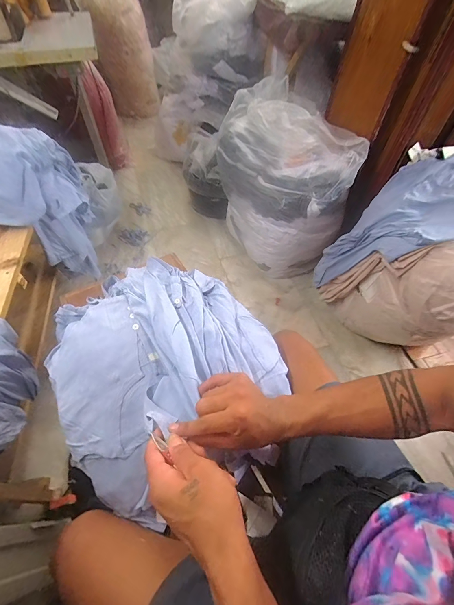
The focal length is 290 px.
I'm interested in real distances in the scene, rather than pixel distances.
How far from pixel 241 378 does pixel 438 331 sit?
0.824 m

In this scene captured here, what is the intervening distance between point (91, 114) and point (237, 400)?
5.609 ft

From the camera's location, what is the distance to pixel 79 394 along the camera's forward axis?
49.8cm

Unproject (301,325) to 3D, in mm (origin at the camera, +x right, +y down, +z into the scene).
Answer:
(317, 96, 1239)

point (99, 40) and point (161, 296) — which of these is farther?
point (99, 40)

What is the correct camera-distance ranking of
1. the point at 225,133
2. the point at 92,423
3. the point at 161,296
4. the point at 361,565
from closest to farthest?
the point at 361,565, the point at 92,423, the point at 161,296, the point at 225,133

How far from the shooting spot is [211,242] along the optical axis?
1526 mm

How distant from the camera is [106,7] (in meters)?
1.621

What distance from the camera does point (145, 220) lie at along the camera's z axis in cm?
156.7

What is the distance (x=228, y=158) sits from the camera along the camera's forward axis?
1.172 m

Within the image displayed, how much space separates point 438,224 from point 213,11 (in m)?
1.243

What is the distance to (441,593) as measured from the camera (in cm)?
24.6

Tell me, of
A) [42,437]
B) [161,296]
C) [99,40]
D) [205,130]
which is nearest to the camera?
[161,296]

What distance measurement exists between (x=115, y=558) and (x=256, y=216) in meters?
1.128

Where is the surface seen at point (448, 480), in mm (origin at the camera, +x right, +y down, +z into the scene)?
(720, 581, 945)

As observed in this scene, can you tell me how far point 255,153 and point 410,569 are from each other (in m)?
1.183

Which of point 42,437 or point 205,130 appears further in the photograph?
point 205,130

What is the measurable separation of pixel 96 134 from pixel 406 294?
65.28 inches

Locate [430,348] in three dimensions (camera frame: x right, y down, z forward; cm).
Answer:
(83.1, 18.7, 118.4)

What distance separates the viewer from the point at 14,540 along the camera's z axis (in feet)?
1.855

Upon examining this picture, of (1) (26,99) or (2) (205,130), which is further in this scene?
(2) (205,130)

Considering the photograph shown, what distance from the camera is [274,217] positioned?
1.161 m

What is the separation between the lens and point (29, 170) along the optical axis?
816 millimetres
